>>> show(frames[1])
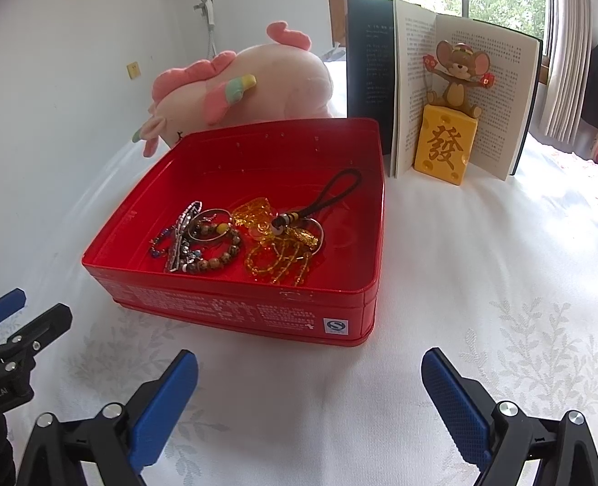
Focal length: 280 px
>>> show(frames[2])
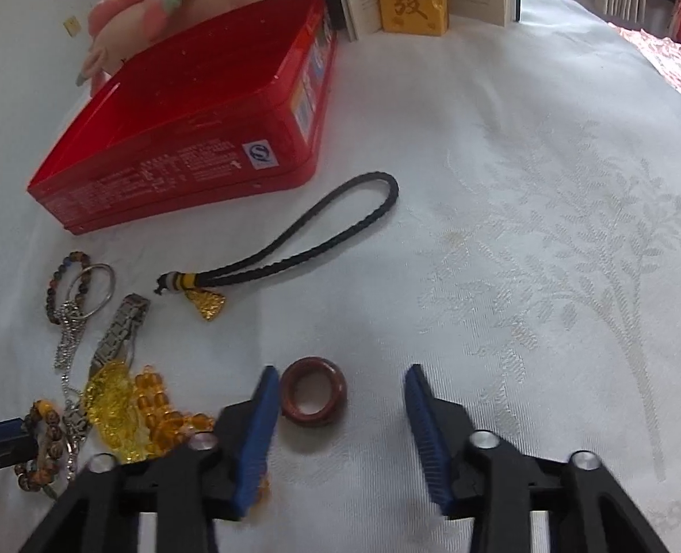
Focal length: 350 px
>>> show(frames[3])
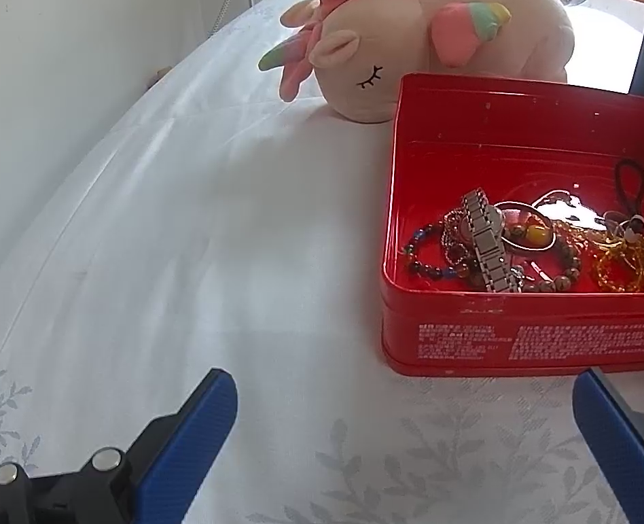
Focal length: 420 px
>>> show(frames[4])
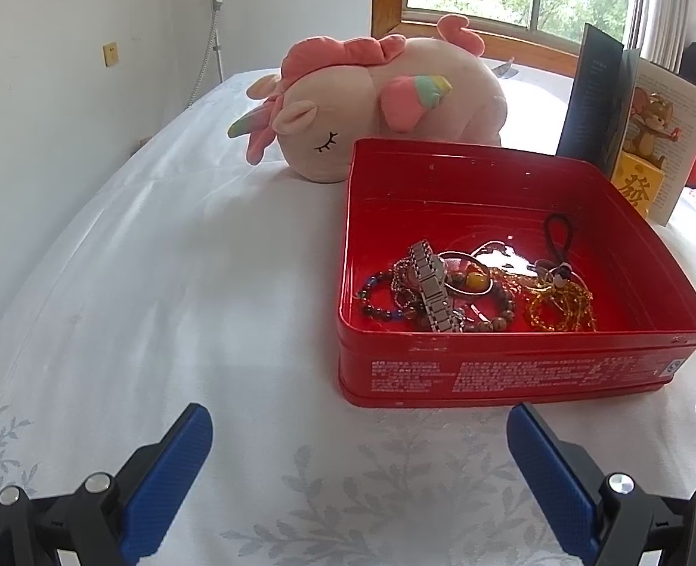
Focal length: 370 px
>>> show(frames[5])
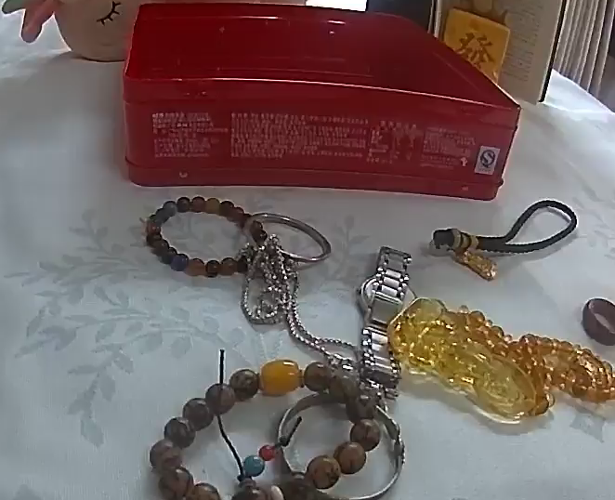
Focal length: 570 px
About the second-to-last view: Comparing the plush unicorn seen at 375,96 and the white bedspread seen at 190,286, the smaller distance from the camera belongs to the white bedspread.
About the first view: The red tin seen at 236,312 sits 7 inches from the camera.
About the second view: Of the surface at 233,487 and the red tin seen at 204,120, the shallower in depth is the surface at 233,487.
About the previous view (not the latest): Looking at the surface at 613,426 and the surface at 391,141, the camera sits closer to the surface at 613,426.
